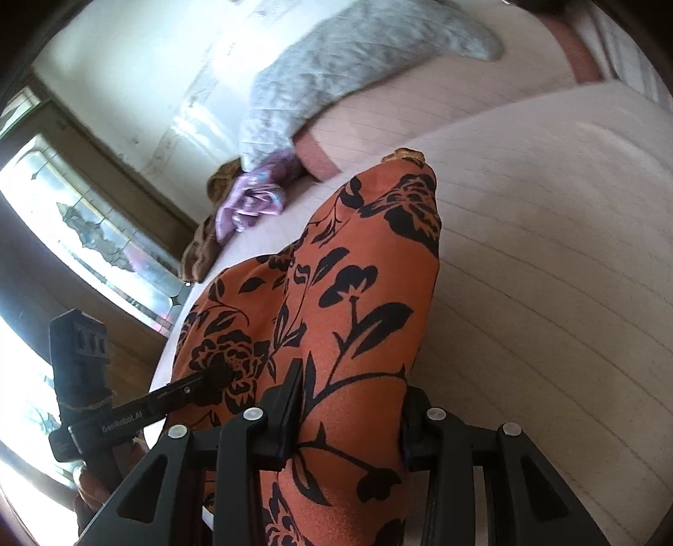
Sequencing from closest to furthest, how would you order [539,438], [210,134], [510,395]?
[539,438], [510,395], [210,134]

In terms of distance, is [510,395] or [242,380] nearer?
[510,395]

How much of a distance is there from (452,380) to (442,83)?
19.56 inches

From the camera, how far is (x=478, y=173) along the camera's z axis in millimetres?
243

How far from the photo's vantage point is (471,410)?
124mm

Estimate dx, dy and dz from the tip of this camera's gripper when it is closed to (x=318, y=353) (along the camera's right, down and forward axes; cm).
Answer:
(-0.8, -1.6, -4.2)

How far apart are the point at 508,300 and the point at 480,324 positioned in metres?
0.026

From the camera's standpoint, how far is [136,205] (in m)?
0.895

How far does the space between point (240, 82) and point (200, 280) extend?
2.340 ft

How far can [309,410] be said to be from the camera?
0.251 feet

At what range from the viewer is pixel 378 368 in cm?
7.7

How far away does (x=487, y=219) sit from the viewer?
0.653 feet

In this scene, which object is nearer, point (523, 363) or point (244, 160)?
point (523, 363)

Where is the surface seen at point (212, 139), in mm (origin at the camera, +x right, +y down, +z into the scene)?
(-531, -640, 843)

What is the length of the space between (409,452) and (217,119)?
1.129 m

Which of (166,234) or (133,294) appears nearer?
(133,294)

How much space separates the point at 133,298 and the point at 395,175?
1.196m

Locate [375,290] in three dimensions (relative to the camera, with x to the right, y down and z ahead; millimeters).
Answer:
(12, -1, 89)

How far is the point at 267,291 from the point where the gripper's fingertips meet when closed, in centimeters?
10.0

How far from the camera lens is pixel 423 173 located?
5.36 inches

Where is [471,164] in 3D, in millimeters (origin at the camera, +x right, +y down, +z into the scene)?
(162, -160, 261)

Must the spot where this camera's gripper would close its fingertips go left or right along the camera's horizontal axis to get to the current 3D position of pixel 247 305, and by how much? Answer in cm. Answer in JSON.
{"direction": "left", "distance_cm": 7.5}

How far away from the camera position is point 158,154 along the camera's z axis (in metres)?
0.905

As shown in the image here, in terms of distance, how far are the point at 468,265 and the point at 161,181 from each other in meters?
1.411

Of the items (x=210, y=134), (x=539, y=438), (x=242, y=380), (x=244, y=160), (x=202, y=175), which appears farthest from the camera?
(x=202, y=175)

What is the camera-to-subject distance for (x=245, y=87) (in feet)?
2.135

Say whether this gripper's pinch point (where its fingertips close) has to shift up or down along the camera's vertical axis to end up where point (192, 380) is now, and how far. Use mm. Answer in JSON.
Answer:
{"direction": "down", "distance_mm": 23}
